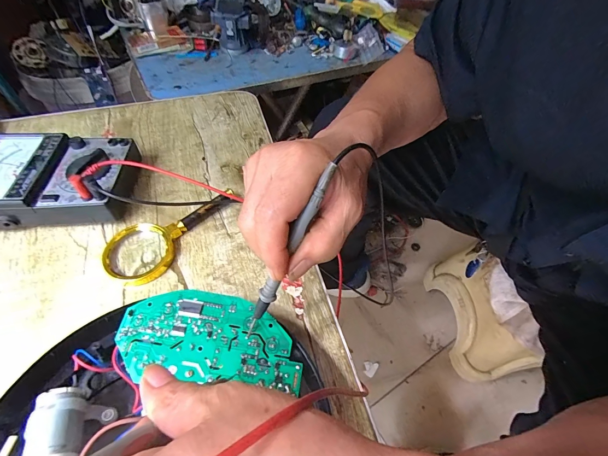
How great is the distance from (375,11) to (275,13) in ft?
0.749

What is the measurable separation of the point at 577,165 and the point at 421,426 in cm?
61.8

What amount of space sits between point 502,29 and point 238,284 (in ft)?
1.057

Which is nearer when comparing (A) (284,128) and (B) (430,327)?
(B) (430,327)

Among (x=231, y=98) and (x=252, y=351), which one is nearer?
(x=252, y=351)

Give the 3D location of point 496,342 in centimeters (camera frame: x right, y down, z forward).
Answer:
(38.5, 22.8, 63.3)

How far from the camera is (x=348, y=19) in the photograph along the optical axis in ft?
2.207

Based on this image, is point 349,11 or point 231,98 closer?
point 231,98

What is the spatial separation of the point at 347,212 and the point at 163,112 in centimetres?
39.6

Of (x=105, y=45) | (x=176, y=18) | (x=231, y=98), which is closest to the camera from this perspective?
(x=231, y=98)

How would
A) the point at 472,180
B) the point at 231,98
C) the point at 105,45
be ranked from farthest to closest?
the point at 105,45 > the point at 231,98 > the point at 472,180

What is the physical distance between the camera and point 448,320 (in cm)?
79.9

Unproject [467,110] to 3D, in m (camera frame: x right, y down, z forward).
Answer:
(0.181, -0.130, 0.351)

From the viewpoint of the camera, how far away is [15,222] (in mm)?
334

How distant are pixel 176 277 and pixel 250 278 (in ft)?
0.243

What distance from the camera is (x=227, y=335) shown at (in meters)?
0.249

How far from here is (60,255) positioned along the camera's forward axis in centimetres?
33.2

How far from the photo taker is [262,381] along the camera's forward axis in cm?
23.5

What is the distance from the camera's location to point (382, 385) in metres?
0.704

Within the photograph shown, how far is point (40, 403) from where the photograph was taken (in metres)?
0.201

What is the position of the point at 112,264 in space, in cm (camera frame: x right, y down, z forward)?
(-19.6, 3.8, 32.5)

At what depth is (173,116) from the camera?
0.477 metres

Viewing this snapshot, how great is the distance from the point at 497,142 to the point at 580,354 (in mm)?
246
